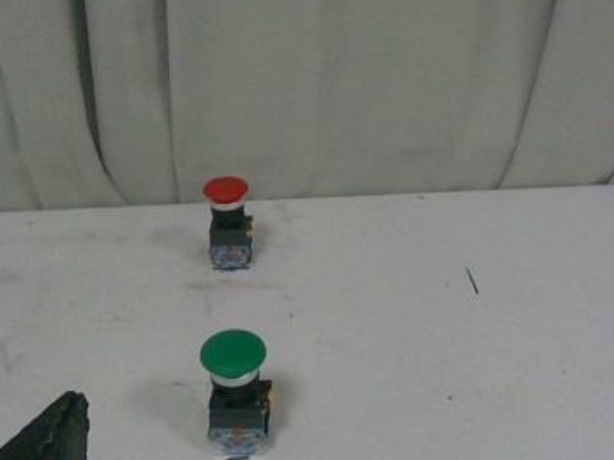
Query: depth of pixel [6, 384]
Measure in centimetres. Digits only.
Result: 48.1
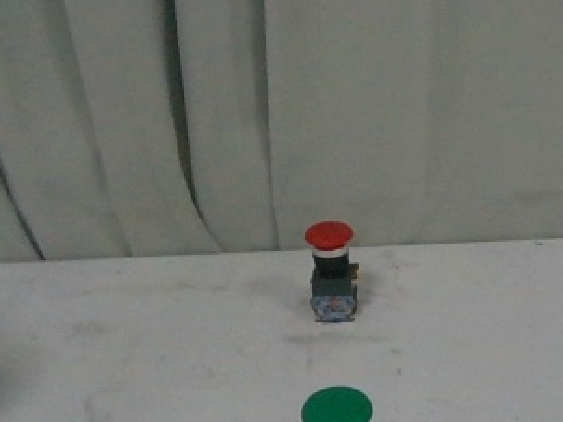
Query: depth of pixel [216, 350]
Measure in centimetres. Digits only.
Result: 58.2
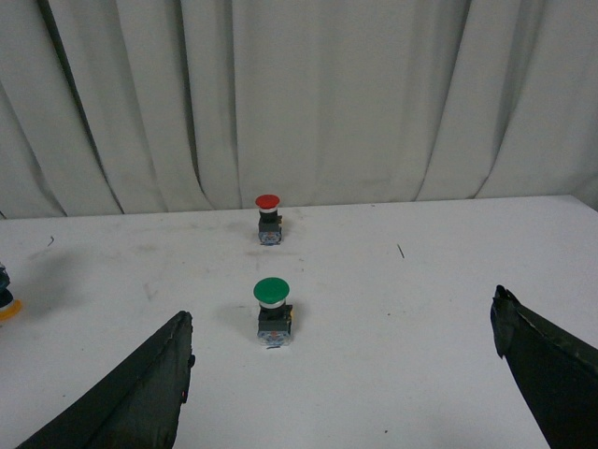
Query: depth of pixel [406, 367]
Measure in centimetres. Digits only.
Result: 39.6
